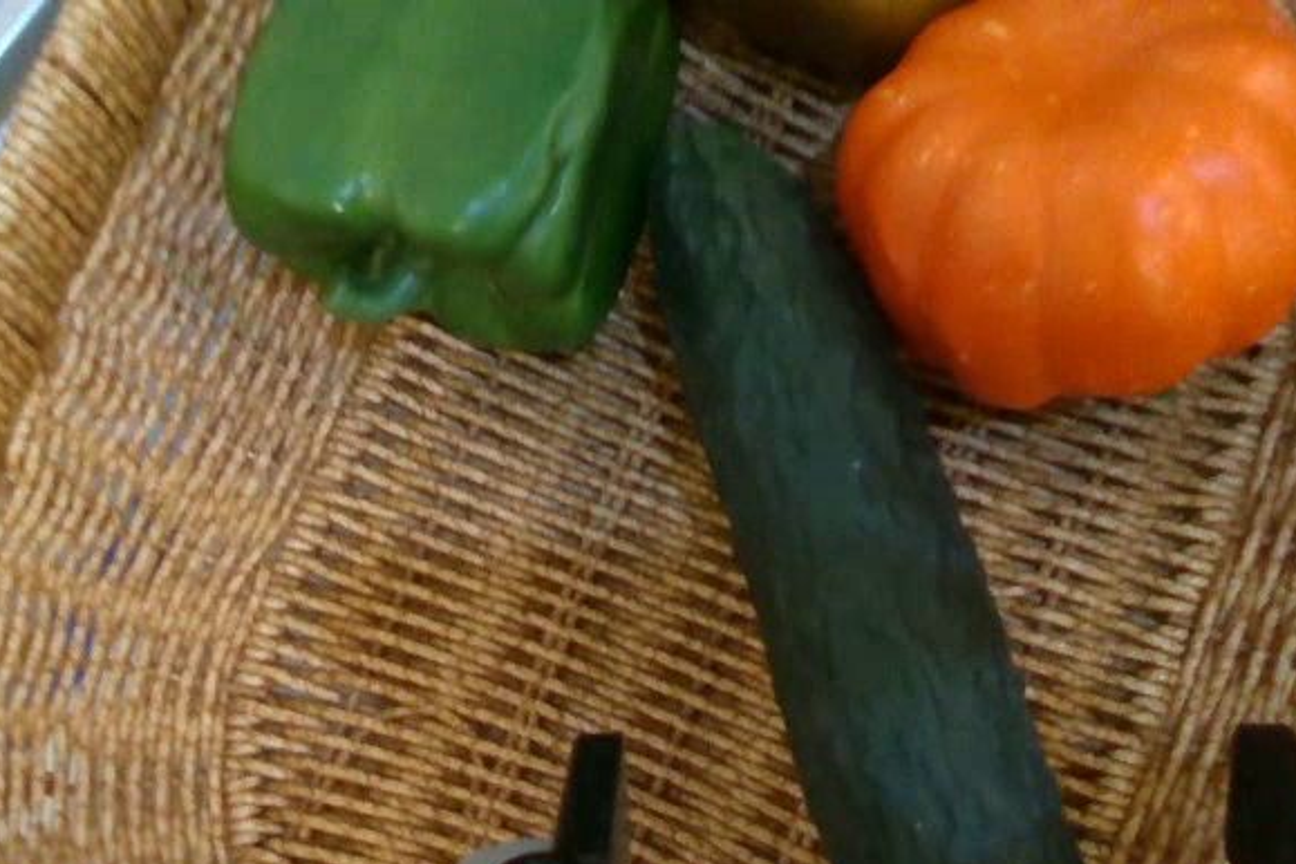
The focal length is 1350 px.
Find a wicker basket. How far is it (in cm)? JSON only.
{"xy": [155, 674], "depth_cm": 26.9}
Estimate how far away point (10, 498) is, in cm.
25.5
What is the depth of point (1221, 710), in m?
0.26
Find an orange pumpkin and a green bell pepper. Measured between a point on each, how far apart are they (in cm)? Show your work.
Orange pumpkin: pixel (1104, 189), depth ≈ 21.6 cm
Green bell pepper: pixel (455, 157), depth ≈ 23.4 cm
Difference across the image ≈ 10.6 cm
Depth difference = 23.4 − 21.6 = 1.8 cm
Distance = √(difference across the image² + depth difference²) = √(10.6² + 1.8²) = 10.8 cm
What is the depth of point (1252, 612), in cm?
25.9
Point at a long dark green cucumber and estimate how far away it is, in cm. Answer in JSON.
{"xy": [869, 583], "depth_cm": 22.2}
